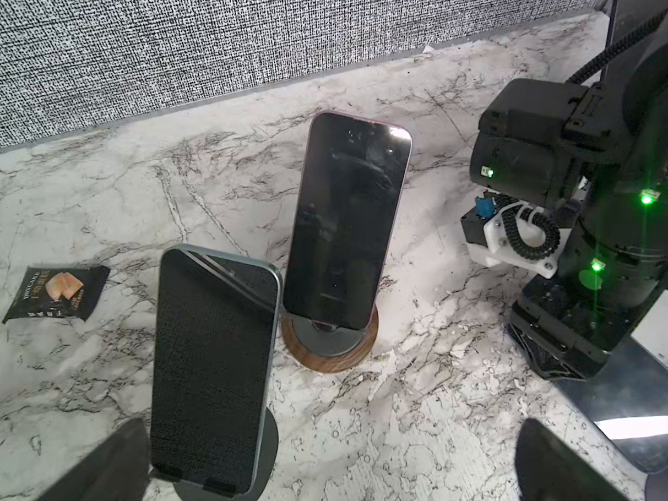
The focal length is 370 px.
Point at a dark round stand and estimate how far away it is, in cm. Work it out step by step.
Location: (322, 347)
Endpoints: (285, 345), (375, 337)
Apparent size = √((375 − 285)² + (345 − 337)²) = 90 px
Physical size ≈ 8.2 cm
Depth = focal length × physical size ÷ apparent size = 370 × 8.2 ÷ 90 = 33.7 cm
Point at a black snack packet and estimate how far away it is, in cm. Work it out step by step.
Location: (58, 292)
Endpoints: (55, 268), (56, 317)
Apparent size = √((56 − 55)² + (317 − 268)²) = 49 px
Physical size ≈ 4.4 cm
Depth = focal length × physical size ÷ apparent size = 370 × 4.4 ÷ 49 = 33.2 cm
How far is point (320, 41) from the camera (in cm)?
54.4
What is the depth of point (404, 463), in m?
0.295
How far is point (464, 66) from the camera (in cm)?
55.3
